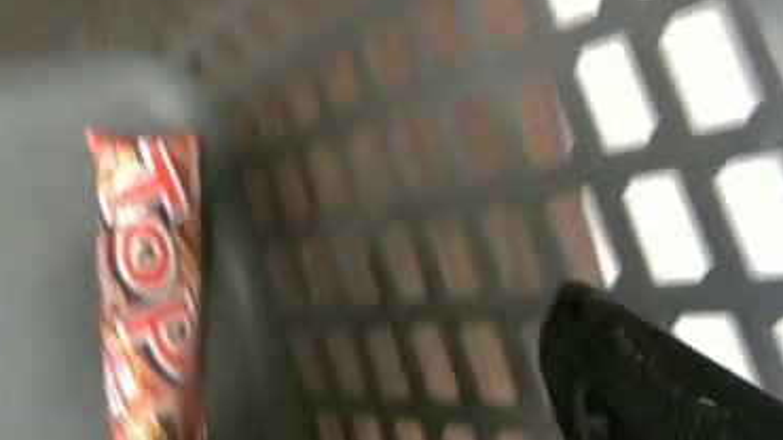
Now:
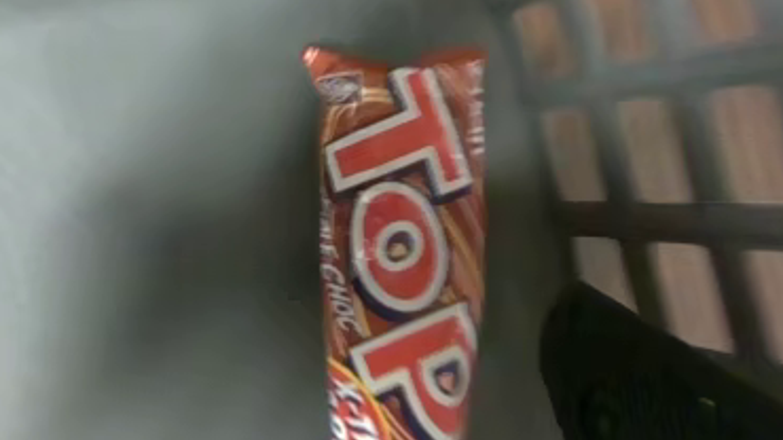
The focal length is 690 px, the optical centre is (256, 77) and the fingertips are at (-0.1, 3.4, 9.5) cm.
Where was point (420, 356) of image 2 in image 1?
[158, 319]
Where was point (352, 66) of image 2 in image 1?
[113, 138]
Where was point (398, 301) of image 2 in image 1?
[145, 286]
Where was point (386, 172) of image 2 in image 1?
[137, 206]
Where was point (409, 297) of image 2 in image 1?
[153, 284]
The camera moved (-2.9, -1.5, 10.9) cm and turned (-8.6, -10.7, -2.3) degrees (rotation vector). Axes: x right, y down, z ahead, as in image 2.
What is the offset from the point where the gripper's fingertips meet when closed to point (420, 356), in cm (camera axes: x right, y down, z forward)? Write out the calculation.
In image 1: (158, 319)
Lens distortion: small
Without the rotation = (158, 319) rotated by (8.6, 10.7, 2.3) degrees = (282, 204)
Parallax in y = 204 - 356 = -152 px
Pixels from centre = 204 - 77 = 127 px
Depth = (focal length * move down - pixels from centre * move ahead) / parallax = (690 * (-1.5) - 127 * 10.9) / (-152) = (-1035 - 1384.3) / (-152) = -2419.3 / (-152) = 15.9 cm
Right of the camera = (x - centre x) * depth / focal length = (420 - 256) * 15.9 / 690 = 3.8 cm
Down from the camera = (y - centre y) * depth / focal length = (356 - 77) * 15.9 / 690 = 6.4 cm
From the fingertips = (right, down, depth) - fingertips = (3.8, 6.4, 15.9) - (-0.1, 3.4, 9.5) = (3.9, 3.0, 6.4) cm
Is that point where the fingertips would close? no
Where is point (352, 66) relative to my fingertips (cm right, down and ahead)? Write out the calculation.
In image 1: (113, 138)
Lens distortion: small
Without the rotation = (113, 138) rotated by (8.6, 10.7, 2.3) degrees = (244, 31)
Parallax in x = 244 - 352 = -108 px
Pixels from centre = 244 - 256 = -12 px
Depth = (focal length * move right - pixels from centre * move ahead) / parallax = (690 * (-2.9) - (-12) * 10.9) / (-108) = (-2001 - (-130.8)) / (-108) = -1870.2 / (-108) = 17.3 cm
Right of the camera = (x - centre x) * depth / focal length = (352 - 256) * 17.3 / 690 = 2.4 cm
Down from the camera = (y - centre y) * depth / focal length = (66 - 77) * 17.3 / 690 = -0.3 cm
From the fingertips = (right, down, depth) - fingertips = (2.4, -0.3, 17.3) - (-0.1, 3.4, 9.5) = (2.5, -3.7, 7.8) cm
Is that point where the fingertips would close? no
